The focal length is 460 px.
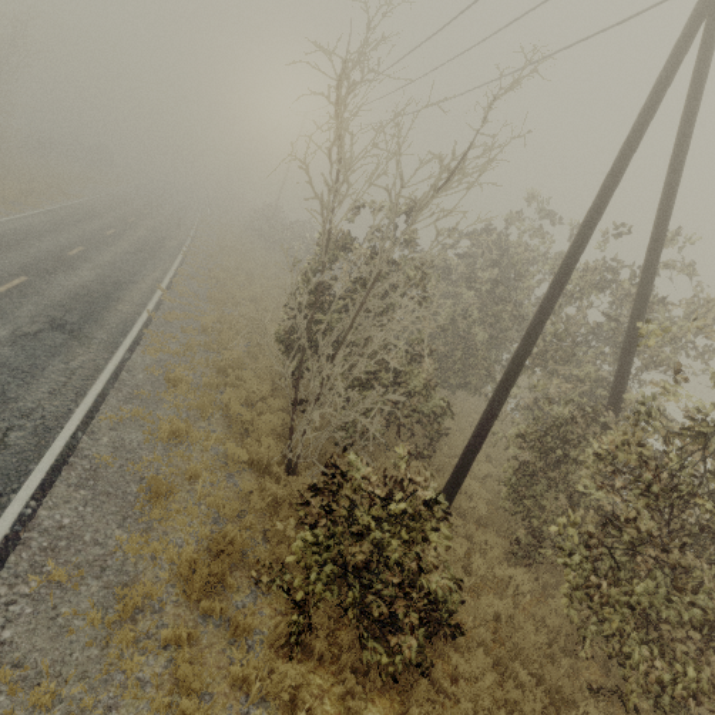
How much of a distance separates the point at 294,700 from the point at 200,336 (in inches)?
455

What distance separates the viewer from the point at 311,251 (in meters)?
31.0

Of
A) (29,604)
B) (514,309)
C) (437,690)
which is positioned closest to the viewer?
(29,604)

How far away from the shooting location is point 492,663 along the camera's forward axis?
273 inches

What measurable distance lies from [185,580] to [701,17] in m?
11.0

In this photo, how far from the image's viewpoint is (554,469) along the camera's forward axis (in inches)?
375

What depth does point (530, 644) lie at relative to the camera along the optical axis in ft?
23.8

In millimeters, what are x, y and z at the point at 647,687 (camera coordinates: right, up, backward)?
(3401, -3831, -5590)

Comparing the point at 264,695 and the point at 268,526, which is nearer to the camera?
the point at 264,695

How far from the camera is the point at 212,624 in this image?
6259mm

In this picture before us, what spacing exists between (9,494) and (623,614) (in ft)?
27.4

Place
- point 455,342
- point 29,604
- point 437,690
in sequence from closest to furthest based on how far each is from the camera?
1. point 29,604
2. point 437,690
3. point 455,342

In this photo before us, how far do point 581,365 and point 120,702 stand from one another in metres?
11.0

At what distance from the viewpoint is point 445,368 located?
576 inches

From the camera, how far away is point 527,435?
8971 mm

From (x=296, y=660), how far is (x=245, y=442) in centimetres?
452

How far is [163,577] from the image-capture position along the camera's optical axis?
664cm

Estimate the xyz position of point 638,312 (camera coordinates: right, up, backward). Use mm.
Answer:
(5096, 843, -8144)

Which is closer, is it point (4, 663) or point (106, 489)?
point (4, 663)

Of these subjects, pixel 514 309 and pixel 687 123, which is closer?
pixel 687 123

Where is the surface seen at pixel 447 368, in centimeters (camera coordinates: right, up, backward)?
(291, -28, -1465)

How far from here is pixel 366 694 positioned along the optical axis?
6.23 meters
